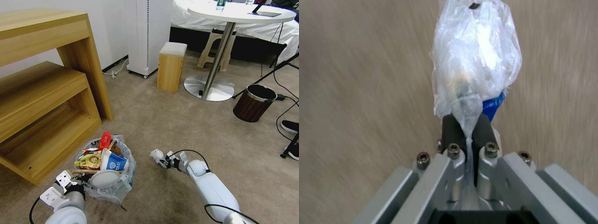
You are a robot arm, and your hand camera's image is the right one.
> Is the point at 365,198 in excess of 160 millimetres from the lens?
Yes
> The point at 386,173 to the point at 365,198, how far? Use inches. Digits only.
1.7
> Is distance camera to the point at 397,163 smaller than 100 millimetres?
No
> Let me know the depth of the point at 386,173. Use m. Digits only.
0.253
